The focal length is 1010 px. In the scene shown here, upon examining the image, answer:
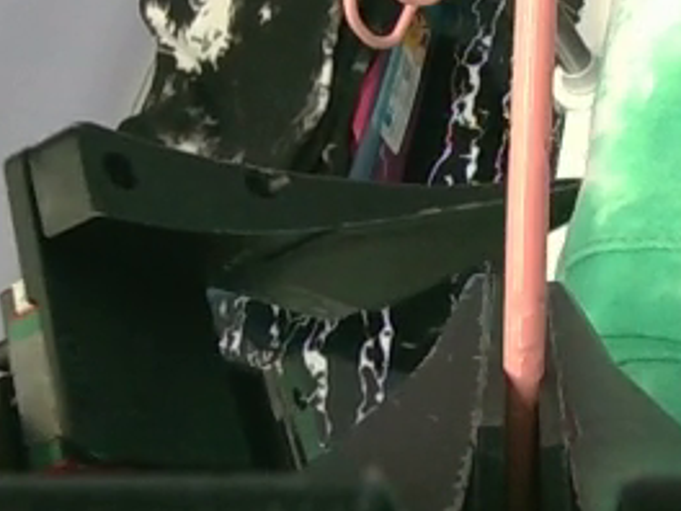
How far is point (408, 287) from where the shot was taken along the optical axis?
0.255 metres

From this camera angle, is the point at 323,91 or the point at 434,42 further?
the point at 434,42

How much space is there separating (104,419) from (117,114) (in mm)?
1012

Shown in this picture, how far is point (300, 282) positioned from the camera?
0.233 m

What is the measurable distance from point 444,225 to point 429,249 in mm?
11

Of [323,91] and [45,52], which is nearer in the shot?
[323,91]

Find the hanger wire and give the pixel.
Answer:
(537,47)

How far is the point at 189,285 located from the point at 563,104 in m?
0.552

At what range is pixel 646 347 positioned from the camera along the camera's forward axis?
0.182 metres

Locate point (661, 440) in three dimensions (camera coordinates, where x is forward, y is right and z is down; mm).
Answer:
(82, 26, 15)

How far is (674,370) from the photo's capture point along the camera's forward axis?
0.177 metres

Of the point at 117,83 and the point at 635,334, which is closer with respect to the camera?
the point at 635,334

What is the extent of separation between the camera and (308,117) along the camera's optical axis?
2.427 feet

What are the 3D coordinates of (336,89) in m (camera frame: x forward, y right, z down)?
(0.739, -0.002, -0.121)

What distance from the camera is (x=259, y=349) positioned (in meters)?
0.828

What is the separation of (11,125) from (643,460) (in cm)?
105.2

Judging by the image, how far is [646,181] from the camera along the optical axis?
0.641ft

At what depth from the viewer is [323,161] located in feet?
2.436

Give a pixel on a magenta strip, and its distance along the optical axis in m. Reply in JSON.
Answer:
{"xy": [365, 122], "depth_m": 0.744}
